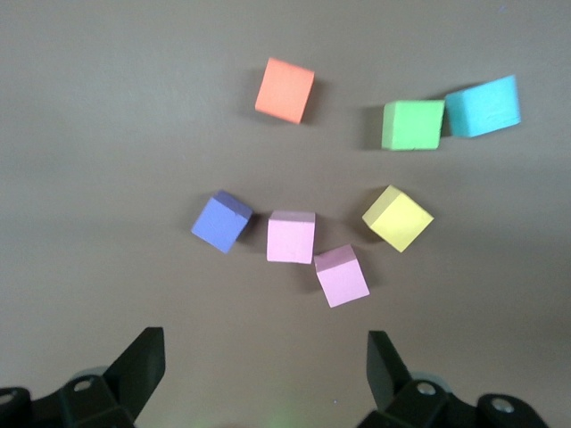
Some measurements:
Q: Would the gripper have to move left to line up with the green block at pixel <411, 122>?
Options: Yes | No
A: No
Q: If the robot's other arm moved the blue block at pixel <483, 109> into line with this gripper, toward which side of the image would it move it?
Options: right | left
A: left
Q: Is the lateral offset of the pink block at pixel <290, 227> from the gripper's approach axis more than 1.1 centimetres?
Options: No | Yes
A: Yes
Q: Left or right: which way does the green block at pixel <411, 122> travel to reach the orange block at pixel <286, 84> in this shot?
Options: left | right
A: left
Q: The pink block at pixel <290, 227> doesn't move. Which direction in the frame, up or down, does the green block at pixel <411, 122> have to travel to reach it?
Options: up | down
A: down
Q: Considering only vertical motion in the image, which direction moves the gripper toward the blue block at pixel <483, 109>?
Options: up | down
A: up
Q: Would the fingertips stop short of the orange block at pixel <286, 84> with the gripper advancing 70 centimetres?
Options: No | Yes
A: No
